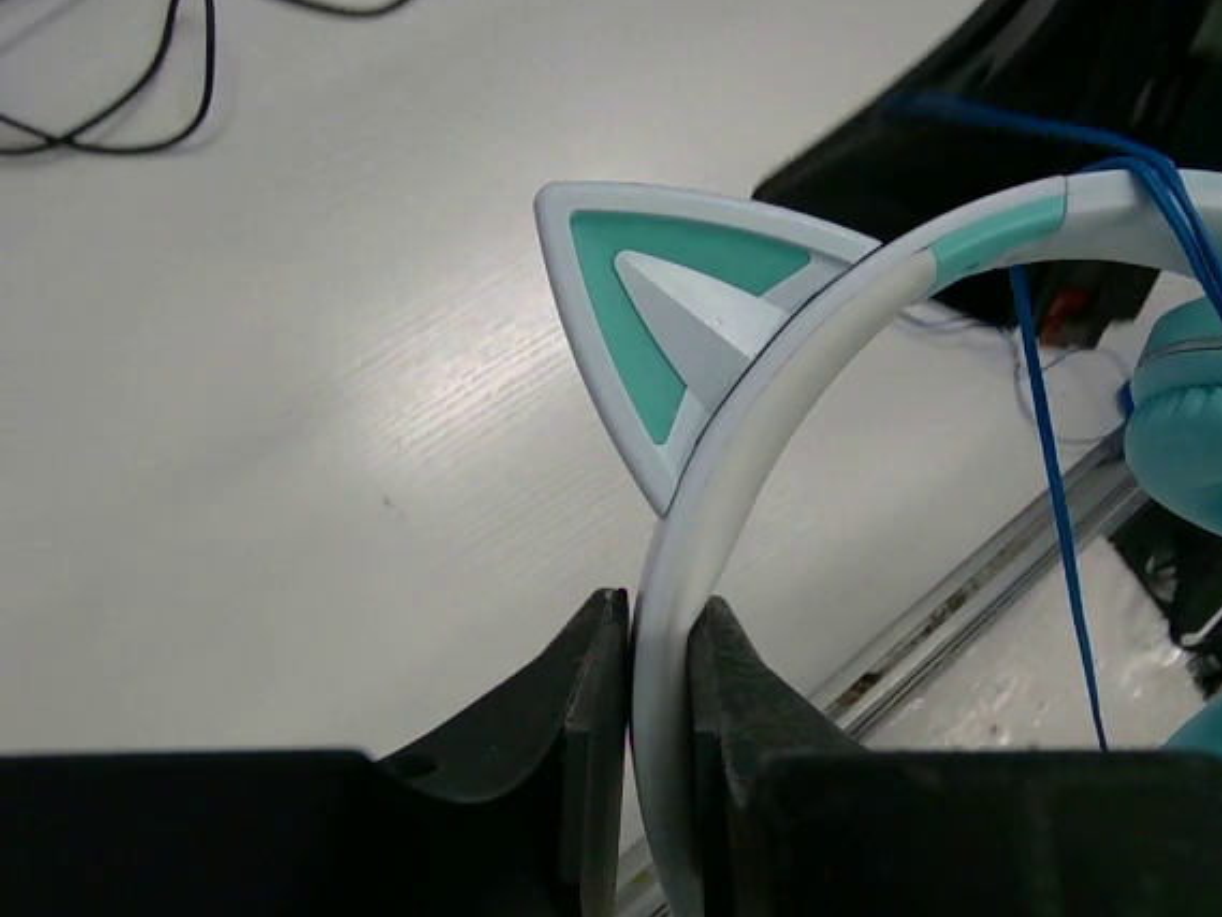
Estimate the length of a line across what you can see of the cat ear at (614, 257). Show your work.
Real span ≈ 4.0 cm
Opposite edges: (537, 196), (749, 363)
Span in the image = sqrt((749 - 537)^2 + (363 - 196)^2) = 270 px
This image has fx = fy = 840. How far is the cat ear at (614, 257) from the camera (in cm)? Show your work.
Distance from the camera = focal length * real span / span in the image = 840 * 4.0 / 270 = 12.4 cm
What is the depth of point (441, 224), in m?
0.405
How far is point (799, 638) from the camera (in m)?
0.412
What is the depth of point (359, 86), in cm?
40.7
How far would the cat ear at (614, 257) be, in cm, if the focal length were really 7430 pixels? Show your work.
Distance from the camera = focal length * real span / span in the image = 7430 * 4.0 / 270 = 110.1 cm
